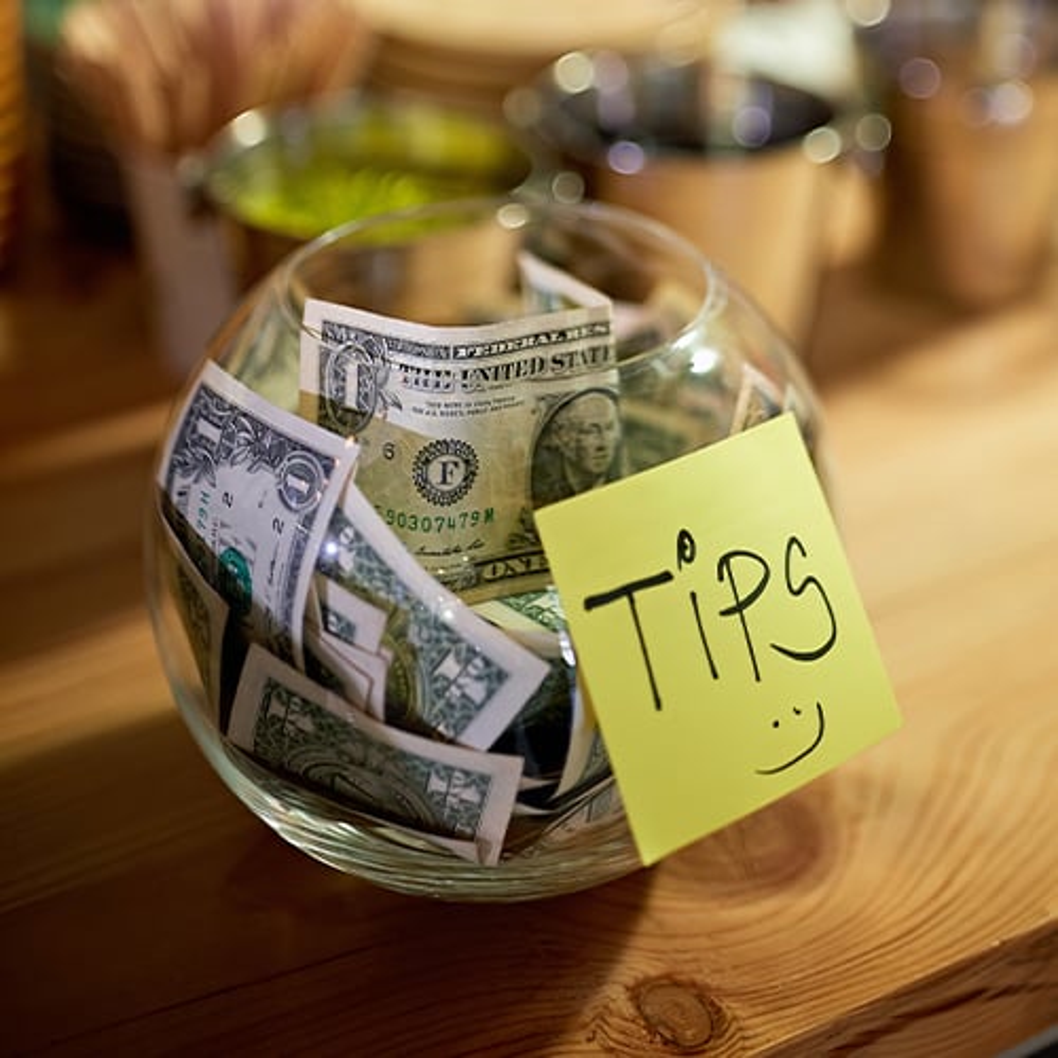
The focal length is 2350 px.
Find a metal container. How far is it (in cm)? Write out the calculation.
Pixel: (703, 161)
Opposite edges: (546, 73), (826, 242)
Size in the image = sqrt((826 - 546)**2 + (242 - 73)**2) = 327 px
Actual size ~ 10.6 cm
Depth = focal length * actual size / size in the image = 2350 * 10.6 / 327 = 76.2 cm
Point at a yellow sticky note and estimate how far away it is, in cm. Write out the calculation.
Pixel: (718, 631)
Opposite edges: (697, 453), (735, 817)
Size in the image = sqrt((735 - 697)**2 + (817 - 453)**2) = 366 px
Actual size ~ 7.7 cm
Depth = focal length * actual size / size in the image = 2350 * 7.7 / 366 = 49.4 cm
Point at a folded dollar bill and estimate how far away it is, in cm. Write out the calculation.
Pixel: (470, 422)
Opposite edges: (301, 388), (618, 451)
Size in the image = sqrt((618 - 301)**2 + (451 - 388)**2) = 323 px
Actual size ~ 7.0 cm
Depth = focal length * actual size / size in the image = 2350 * 7.0 / 323 = 50.9 cm
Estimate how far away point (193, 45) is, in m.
0.754
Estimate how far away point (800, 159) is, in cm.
73.3
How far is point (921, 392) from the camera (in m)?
0.786
